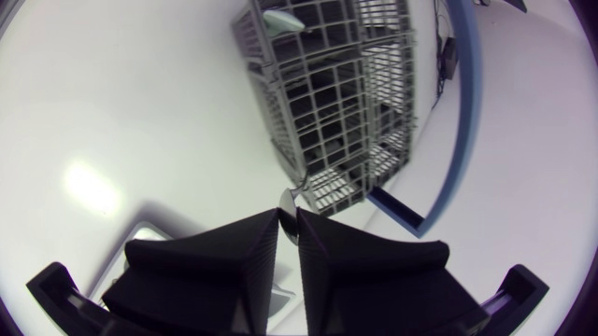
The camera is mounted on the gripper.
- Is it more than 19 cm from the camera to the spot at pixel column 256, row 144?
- Yes
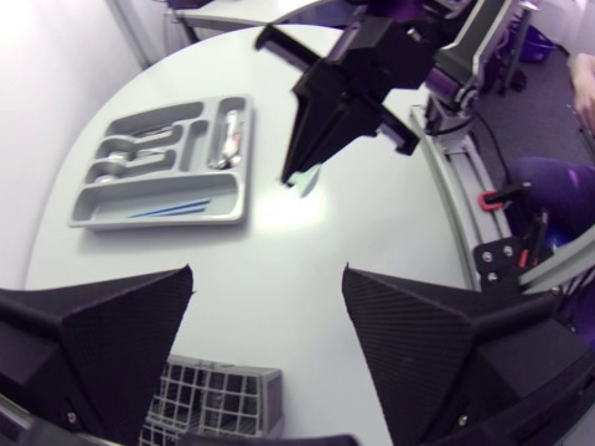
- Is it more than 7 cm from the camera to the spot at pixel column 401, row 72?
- Yes
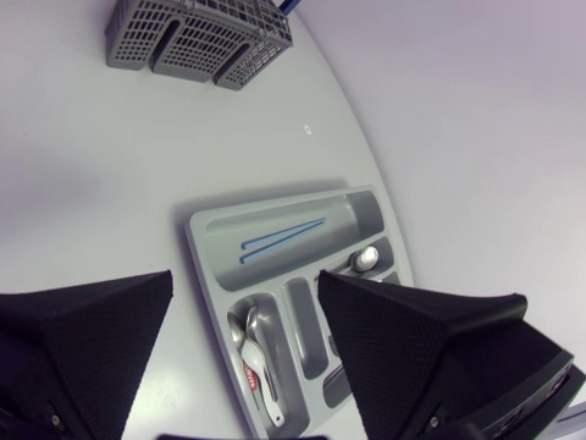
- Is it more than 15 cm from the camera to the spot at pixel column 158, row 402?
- Yes
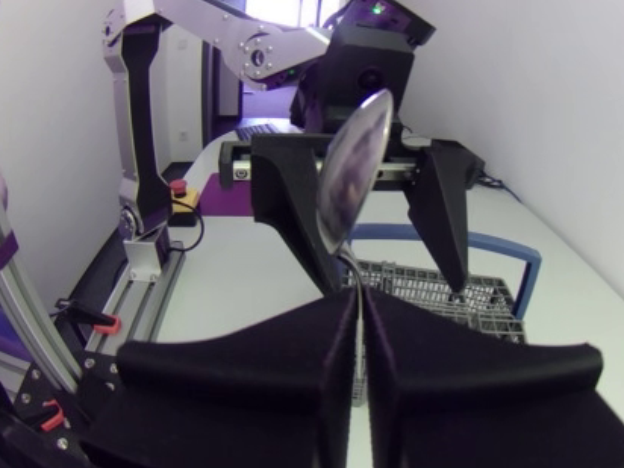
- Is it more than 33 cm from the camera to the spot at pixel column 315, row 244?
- No
